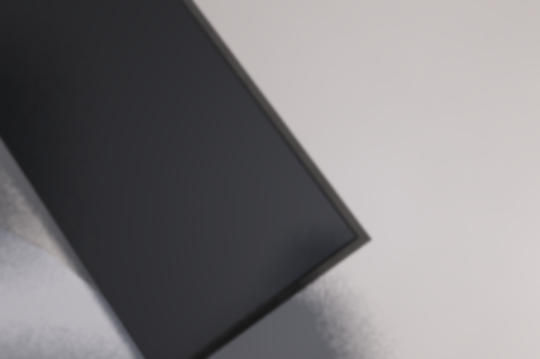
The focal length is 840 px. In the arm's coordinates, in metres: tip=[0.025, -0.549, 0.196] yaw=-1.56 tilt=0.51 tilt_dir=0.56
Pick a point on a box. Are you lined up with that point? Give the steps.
Box: pixel (114, 96)
Spot straight below the gripper: (362, 291)
Gap right in the picture ≈ -0.064 m
Gap up in the picture ≈ 0.055 m
Picture right, in the arm's axes = (cos(yaw), sin(yaw)) = (cos(-1.56), sin(-1.56)) = (0.011, -1.000)
Picture up, in the arm's axes = (-sin(yaw), cos(yaw)) = (1.000, 0.011)
Move = gap right * picture right + gap up * picture up = -0.064 * (0.011, -1.000) + 0.055 * (1.000, 0.011) = (0.054, 0.065) m
Goal = tip + move = (0.025, -0.549) + (0.054, 0.065) = (0.079, -0.484) m
Length of the move = sqrt(0.054^2 + 0.065^2) = 0.085 m
Lined up (within 0.02 m)? 0.085 >= 0.02, so no
